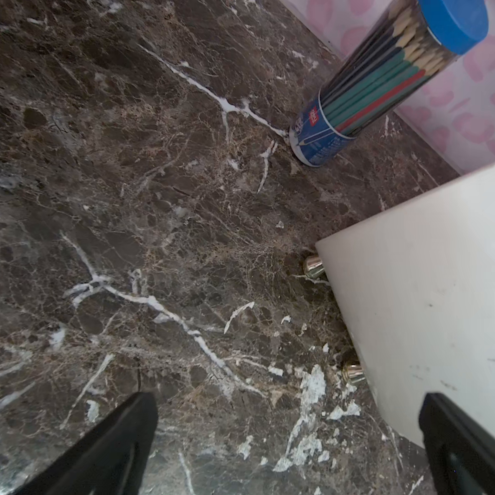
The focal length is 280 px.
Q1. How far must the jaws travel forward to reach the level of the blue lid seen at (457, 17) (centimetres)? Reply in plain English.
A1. The gripper's remaining advance to be level with the blue lid seen at (457, 17) is 17.6 cm.

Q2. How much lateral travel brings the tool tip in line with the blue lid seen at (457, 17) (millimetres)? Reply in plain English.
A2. With respect to the gripper tips, the lateral displacement of the blue lid seen at (457, 17) is 116 mm to the right.

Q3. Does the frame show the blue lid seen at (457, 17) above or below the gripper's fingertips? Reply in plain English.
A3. In the frame, the blue lid seen at (457, 17) is above the gripper's fingertips.

